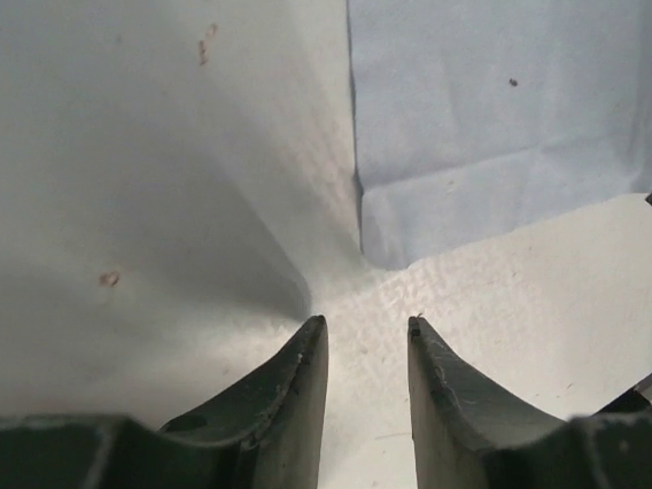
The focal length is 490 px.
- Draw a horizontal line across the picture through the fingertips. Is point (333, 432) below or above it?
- below
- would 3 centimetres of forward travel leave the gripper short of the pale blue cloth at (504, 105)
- yes
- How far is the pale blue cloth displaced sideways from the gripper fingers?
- 4.0 centimetres right
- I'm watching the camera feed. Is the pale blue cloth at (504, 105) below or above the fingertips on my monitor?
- above
